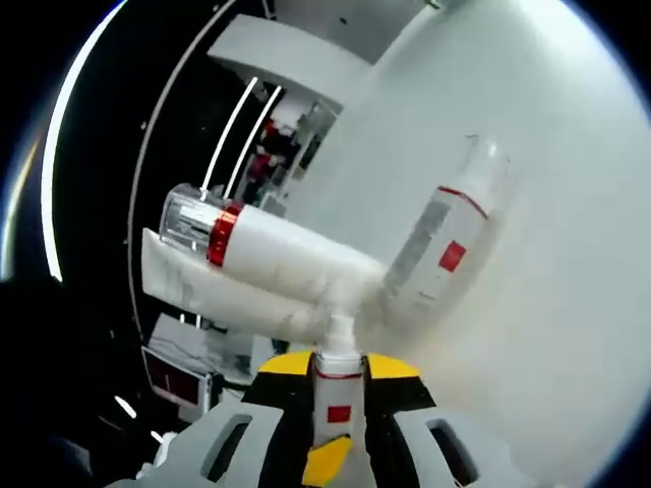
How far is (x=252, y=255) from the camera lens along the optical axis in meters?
0.115

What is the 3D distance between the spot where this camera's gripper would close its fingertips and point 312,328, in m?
0.040

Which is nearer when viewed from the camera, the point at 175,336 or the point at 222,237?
the point at 222,237

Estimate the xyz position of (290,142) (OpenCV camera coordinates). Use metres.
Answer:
(-0.795, -1.822, 3.132)

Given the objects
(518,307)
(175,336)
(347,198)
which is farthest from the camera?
(175,336)

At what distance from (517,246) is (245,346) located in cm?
380.9

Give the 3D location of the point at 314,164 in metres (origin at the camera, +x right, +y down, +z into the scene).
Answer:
(-0.093, -0.345, 0.773)

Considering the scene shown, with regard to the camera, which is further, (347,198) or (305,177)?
(305,177)

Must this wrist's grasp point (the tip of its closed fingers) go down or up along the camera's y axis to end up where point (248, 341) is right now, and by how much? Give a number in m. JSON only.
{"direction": "down", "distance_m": 1.390}

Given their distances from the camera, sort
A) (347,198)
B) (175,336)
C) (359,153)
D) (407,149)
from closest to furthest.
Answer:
(407,149) → (347,198) → (359,153) → (175,336)

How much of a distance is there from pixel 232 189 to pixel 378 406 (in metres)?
3.989

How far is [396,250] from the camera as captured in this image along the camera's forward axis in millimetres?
171

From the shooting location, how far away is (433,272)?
4.10 inches

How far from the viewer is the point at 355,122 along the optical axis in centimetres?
47.0

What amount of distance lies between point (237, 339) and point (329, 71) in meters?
4.121

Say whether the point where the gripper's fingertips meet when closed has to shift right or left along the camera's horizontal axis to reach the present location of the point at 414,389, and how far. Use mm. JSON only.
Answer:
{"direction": "right", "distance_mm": 18}

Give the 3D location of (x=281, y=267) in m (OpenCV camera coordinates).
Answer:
(-0.033, 0.008, 0.122)

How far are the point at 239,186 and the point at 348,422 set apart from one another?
155.73 inches

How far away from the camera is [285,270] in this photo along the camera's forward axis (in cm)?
12.4

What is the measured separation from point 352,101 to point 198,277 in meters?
0.827

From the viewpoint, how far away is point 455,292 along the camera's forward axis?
0.355 feet

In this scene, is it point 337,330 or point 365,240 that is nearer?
point 337,330

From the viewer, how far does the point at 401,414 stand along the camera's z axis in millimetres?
56

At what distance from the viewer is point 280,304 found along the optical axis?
14.3 centimetres

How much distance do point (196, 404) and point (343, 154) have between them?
98.4 cm

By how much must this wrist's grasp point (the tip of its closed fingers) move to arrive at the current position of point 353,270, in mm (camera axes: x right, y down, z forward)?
(-2, -45, 12)

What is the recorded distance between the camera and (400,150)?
22.1cm
